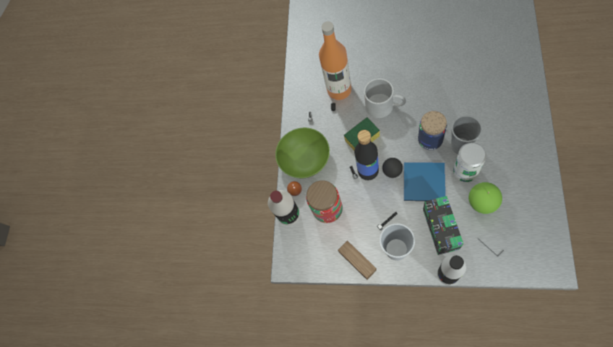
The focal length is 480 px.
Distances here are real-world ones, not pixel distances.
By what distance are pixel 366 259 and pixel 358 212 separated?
0.142 m

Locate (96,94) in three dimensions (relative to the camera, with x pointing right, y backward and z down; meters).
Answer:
(-1.156, -2.619, -0.436)

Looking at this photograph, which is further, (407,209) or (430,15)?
(430,15)

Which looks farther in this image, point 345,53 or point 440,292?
point 440,292

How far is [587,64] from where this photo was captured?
2.217m

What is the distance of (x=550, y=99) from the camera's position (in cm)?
218.6

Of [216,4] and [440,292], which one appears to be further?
[216,4]

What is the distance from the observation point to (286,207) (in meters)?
1.212

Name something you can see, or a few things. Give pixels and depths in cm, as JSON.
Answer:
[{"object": "jar", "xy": [431, 130], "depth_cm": 123.7}, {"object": "ball", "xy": [392, 168], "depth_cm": 127.9}, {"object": "block", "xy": [357, 259], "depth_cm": 122.3}, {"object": "bottle", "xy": [334, 64], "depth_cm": 126.7}]

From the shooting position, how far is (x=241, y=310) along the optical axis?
6.800ft

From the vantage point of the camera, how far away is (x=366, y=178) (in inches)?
51.93

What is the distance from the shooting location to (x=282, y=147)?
1.381 m

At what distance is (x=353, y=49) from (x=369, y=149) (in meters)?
0.461

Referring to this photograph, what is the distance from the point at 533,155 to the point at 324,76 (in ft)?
1.990

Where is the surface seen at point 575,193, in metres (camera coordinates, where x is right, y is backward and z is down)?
(1.143, -2.020, 0.084)

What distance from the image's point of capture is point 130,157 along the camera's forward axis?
244.0 cm

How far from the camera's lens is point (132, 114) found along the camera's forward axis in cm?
253.2

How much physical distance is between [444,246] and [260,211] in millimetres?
1192
